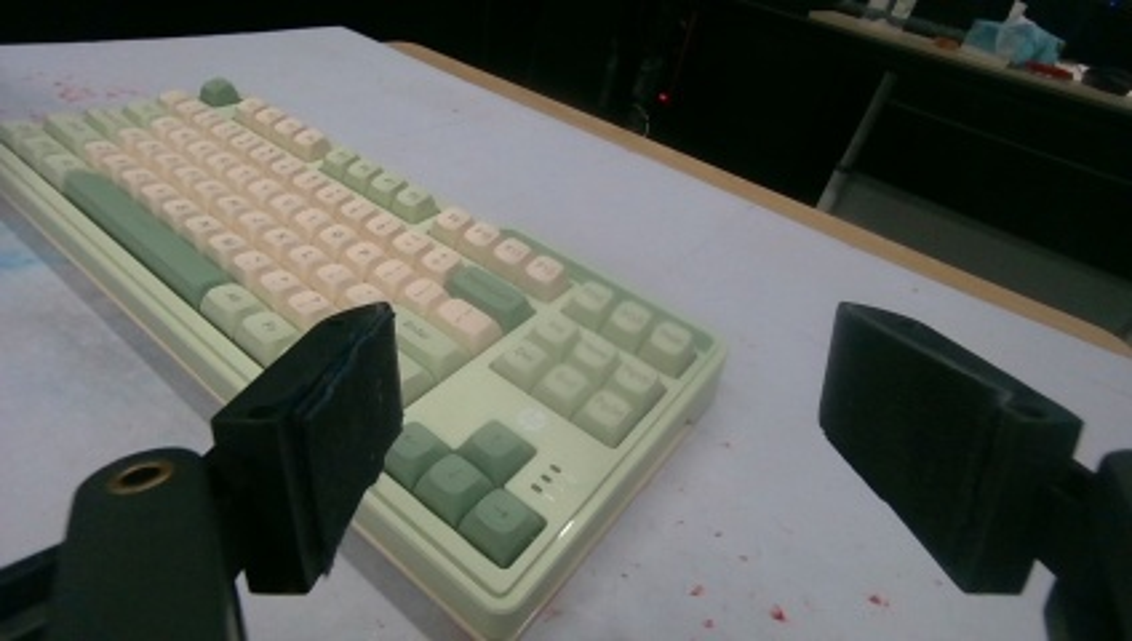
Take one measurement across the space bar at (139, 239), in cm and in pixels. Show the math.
True size ≈ 1.8 cm
Endpoints: (128, 253), (156, 220)
Size in the image = √((156 − 128)² + (253 − 220)²) = 43 px
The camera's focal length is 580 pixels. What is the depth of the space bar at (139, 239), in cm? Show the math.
Distance = focal length × true size / size in the image = 580 × 1.8 / 43 = 24.3 cm
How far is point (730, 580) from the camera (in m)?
0.20
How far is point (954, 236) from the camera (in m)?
1.47
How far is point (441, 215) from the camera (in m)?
0.28
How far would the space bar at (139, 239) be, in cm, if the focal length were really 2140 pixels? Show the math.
Distance = focal length × true size / size in the image = 2140 × 1.8 / 43 = 89.6 cm
